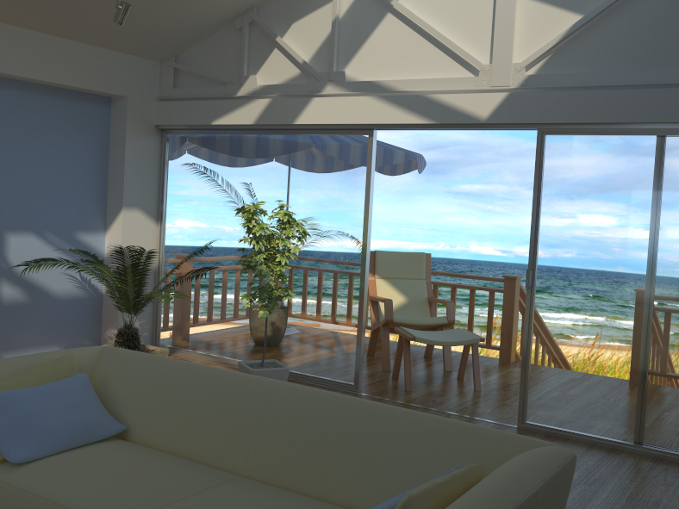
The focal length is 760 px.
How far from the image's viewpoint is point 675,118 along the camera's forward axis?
437cm

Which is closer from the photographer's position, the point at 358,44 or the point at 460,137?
the point at 358,44

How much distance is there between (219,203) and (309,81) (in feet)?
4.39

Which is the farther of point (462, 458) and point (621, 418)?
point (621, 418)

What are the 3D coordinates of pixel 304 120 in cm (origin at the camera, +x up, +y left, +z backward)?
(103, 27, -584)

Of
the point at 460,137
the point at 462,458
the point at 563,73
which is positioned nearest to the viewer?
the point at 462,458

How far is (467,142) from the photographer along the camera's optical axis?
11.7m

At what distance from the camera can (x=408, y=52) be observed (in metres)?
5.44

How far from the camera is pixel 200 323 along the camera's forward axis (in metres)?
6.67

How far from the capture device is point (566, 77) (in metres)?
4.77

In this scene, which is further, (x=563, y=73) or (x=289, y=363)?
(x=289, y=363)

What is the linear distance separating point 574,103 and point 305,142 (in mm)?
2167

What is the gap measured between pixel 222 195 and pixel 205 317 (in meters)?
1.06

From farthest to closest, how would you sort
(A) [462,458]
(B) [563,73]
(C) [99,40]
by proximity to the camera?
(C) [99,40], (B) [563,73], (A) [462,458]

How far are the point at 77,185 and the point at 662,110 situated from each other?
4.53m

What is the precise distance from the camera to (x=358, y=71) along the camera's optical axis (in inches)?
224

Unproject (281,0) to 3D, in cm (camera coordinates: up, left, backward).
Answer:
(203, 46, -606)

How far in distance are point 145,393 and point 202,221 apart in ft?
11.0

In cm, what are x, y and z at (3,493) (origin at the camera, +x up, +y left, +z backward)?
(-87, 122, -286)

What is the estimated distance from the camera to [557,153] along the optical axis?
4838 millimetres

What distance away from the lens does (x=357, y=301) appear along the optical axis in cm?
577

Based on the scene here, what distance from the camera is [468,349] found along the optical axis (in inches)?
247

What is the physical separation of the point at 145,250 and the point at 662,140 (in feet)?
12.9
